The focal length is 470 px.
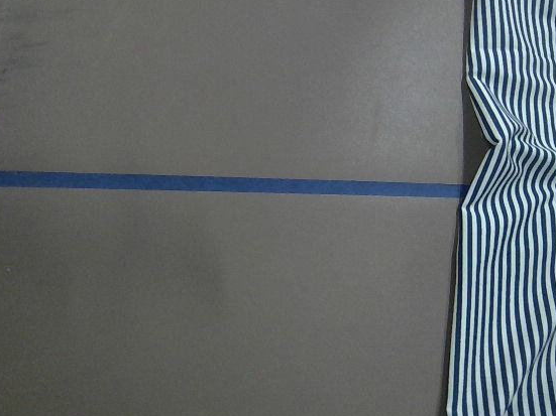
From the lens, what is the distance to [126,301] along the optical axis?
28.0 cm

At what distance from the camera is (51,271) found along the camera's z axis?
0.917 ft

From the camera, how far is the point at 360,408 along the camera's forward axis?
28.0 cm

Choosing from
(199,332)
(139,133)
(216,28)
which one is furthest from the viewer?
(216,28)

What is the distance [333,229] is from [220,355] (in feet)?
0.34

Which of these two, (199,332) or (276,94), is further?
(276,94)

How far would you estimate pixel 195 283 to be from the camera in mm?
287

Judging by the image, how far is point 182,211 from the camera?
29.7cm

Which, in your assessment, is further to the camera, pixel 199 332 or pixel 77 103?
pixel 77 103

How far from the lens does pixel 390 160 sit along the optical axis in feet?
1.05

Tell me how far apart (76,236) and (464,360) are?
251mm

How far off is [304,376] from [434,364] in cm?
8.3

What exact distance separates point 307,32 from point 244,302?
196 mm

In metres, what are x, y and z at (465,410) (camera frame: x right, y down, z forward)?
(0.115, 0.125, 0.285)

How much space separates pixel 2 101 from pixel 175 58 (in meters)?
0.11

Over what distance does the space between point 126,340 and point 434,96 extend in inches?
10.39

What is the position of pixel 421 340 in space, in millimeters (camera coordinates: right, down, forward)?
(90, 84, 294)

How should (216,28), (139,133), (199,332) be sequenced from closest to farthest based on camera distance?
(199,332) < (139,133) < (216,28)

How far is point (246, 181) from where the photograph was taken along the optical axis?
0.31 meters

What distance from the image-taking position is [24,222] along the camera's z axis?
0.934ft

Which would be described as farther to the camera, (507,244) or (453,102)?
(453,102)

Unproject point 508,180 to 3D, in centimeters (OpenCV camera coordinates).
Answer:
(16.1, -1.9, 32.2)

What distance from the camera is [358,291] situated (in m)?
0.30
